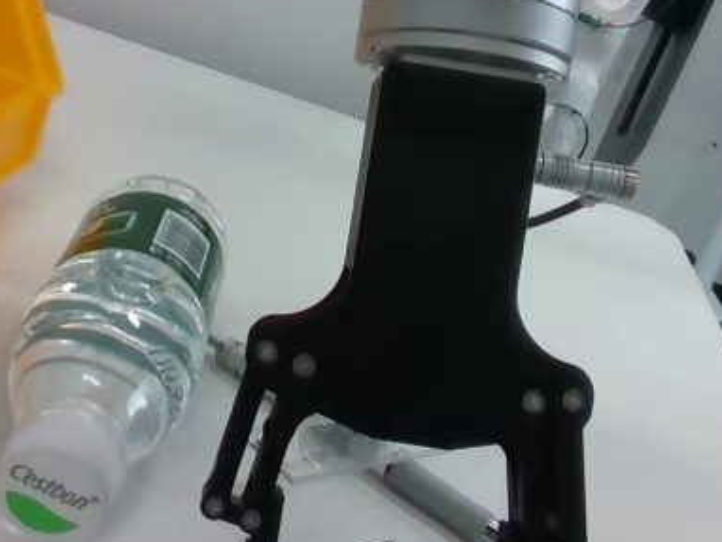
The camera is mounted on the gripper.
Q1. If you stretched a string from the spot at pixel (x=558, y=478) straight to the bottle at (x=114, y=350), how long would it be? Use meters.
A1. Approx. 0.138 m

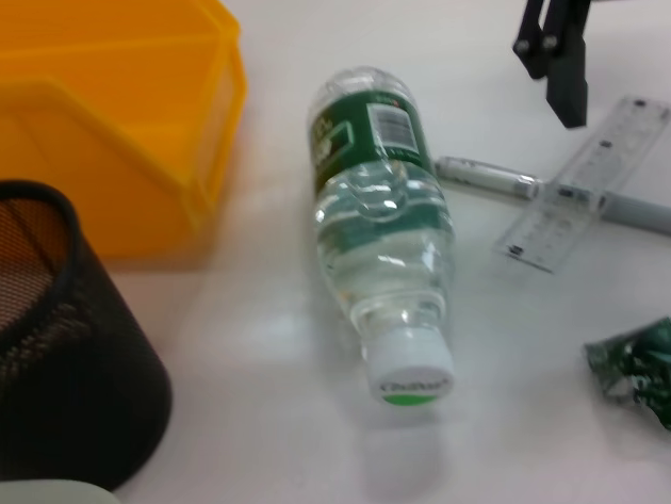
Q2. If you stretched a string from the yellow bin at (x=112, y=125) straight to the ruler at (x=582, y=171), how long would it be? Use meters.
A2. Approx. 0.233 m

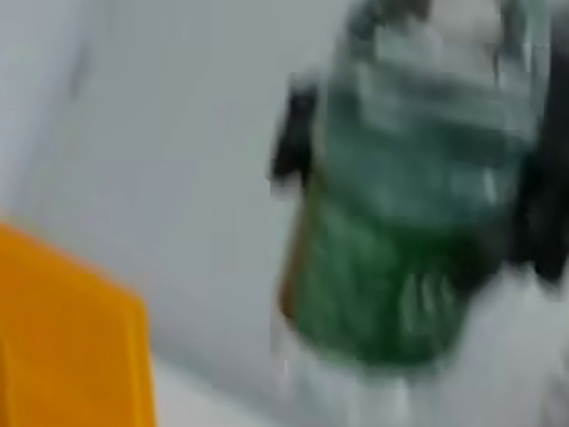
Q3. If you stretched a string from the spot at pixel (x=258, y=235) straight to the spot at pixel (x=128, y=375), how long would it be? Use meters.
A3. Approx. 0.355 m

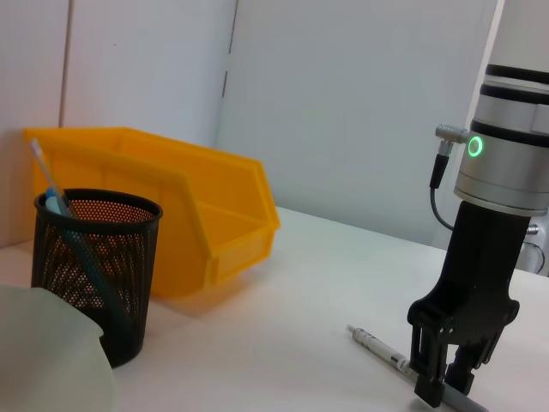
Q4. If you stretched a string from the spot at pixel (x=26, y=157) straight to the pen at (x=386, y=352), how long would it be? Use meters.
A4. Approx. 0.385 m

